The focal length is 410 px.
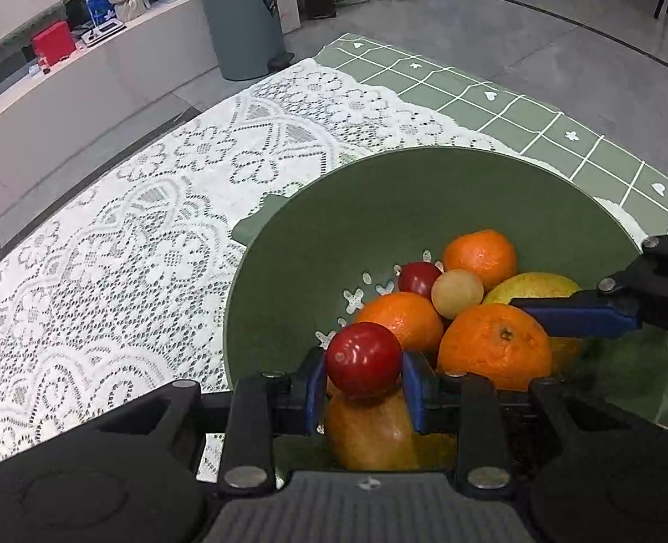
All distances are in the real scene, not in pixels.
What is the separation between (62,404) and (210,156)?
0.255 m

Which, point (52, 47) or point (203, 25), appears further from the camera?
point (203, 25)

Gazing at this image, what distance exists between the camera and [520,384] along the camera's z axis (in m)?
0.131

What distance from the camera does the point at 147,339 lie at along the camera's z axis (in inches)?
10.42

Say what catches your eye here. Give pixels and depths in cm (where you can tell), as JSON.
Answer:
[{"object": "grey pedal bin", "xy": [241, 18], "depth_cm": 111.9}, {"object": "white lace cloth", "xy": [117, 232]}, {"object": "red box", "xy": [52, 43], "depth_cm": 99.3}, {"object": "sage-green cloth", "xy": [560, 132], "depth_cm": 33.9}, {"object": "glossy red cherry tomato", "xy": [363, 360], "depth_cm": 14.3}, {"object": "green bowl", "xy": [366, 204], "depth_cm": 23.3}]

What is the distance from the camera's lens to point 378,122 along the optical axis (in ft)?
1.218

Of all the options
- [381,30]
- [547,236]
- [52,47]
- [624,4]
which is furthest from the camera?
[624,4]

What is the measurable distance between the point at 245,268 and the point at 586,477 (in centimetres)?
16.2

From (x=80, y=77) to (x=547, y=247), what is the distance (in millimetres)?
1414

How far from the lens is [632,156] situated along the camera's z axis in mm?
310

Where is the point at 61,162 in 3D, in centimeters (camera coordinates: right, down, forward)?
(-95.6, -36.3, 117.7)

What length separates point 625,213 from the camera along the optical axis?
0.275 metres

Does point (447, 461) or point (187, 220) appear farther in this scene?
point (187, 220)

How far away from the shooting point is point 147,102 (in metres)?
1.294

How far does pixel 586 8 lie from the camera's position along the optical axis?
159.4cm

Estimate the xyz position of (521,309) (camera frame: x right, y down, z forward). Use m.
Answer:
(0.076, 0.016, 0.156)

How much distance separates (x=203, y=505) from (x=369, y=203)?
0.197 metres

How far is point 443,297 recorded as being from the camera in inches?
7.95
